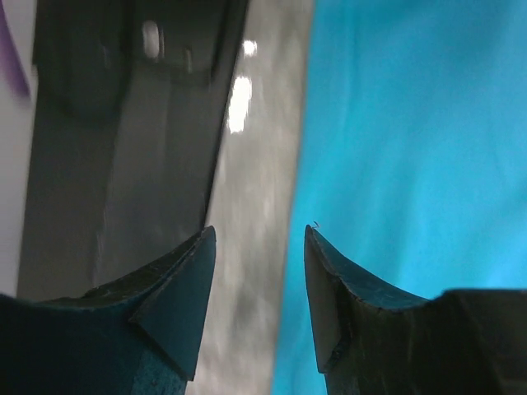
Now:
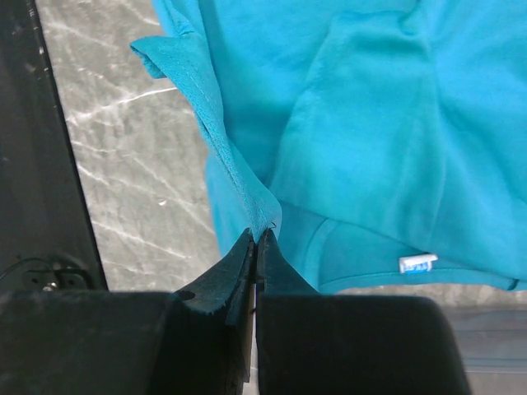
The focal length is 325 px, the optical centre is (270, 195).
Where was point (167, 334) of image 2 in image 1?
on the gripper
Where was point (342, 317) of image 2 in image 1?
on the gripper
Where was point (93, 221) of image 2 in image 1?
out of view
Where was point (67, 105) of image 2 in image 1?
out of view
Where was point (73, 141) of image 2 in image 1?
out of view
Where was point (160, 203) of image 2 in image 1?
out of view
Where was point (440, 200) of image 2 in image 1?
out of view
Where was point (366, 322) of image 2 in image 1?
on the gripper
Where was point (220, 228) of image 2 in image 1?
out of view
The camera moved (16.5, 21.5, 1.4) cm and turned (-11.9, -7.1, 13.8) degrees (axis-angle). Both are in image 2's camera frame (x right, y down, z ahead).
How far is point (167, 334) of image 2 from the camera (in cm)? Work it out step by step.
In image 1: it moves with the camera, so can't triangulate
Estimated depth ≈ 3.3 cm
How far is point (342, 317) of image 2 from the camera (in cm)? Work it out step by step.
In image 1: it moves with the camera, so can't triangulate
Estimated depth ≈ 3.2 cm
